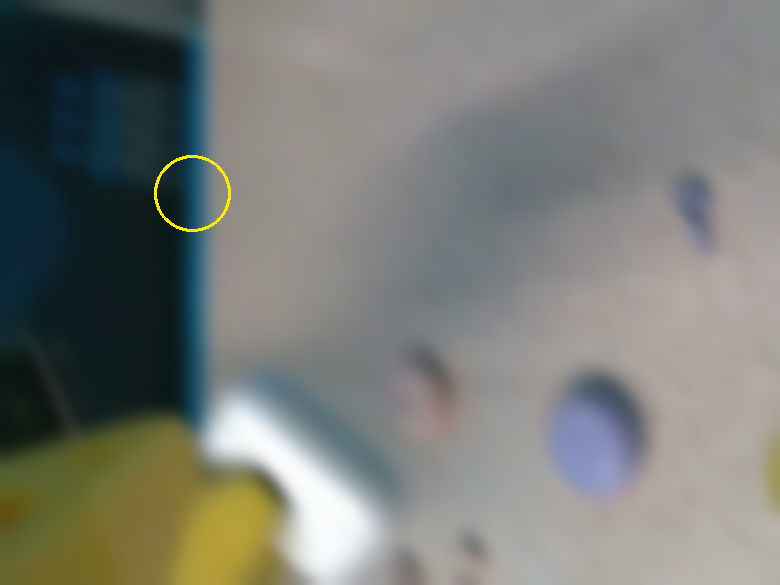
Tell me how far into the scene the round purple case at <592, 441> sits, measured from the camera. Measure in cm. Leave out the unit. 30.7
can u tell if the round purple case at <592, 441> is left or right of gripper right
